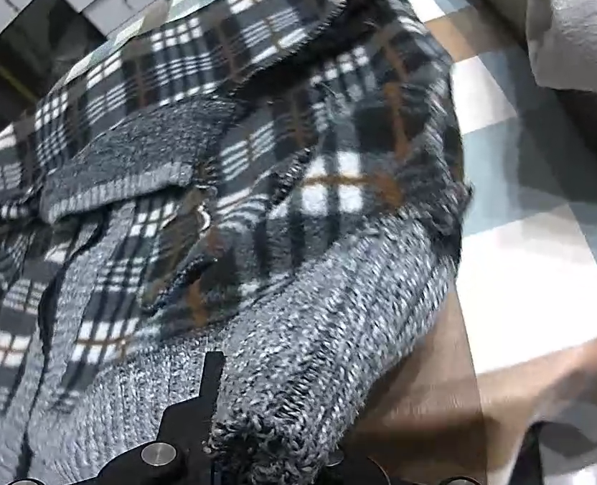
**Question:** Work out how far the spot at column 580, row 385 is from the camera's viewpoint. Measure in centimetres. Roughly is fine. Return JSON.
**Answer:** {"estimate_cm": 13}

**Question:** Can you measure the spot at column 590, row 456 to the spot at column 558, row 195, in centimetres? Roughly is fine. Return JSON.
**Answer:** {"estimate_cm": 11}

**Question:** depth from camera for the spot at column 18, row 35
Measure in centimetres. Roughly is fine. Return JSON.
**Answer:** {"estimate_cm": 167}

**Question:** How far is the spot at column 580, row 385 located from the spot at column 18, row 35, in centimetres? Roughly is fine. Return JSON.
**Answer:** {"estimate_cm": 237}

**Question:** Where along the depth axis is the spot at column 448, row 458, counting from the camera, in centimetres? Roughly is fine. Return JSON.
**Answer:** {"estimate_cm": 14}

